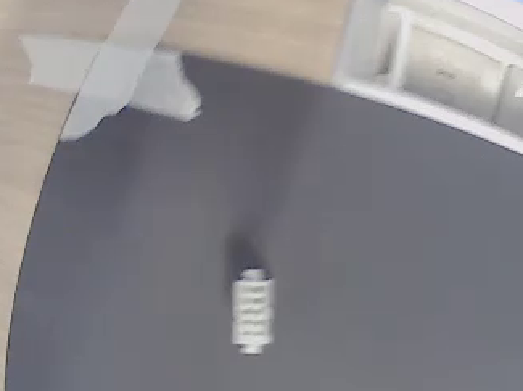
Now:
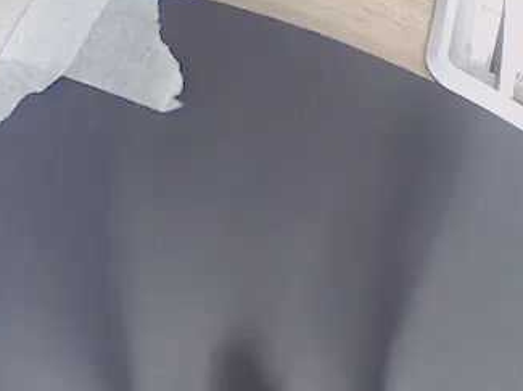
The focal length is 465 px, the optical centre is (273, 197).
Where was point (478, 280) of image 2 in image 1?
[374, 194]
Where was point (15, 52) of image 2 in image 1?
[90, 91]
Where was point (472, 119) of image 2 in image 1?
[362, 104]
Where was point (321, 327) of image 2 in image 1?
[280, 223]
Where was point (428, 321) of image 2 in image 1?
[344, 217]
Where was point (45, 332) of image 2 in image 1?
[124, 247]
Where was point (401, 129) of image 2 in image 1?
[317, 115]
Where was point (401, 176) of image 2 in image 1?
[318, 140]
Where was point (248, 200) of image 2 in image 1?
[237, 160]
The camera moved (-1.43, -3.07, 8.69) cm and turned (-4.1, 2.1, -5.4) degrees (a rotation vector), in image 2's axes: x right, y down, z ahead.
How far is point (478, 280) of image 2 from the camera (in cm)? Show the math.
Match in image 1: (374, 194)
Lens distortion: too large to triangulate
Depth ≈ 9.6 cm
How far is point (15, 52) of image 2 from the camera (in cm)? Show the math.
Match in image 1: (90, 91)
Lens distortion: too large to triangulate
Depth ≈ 10.2 cm
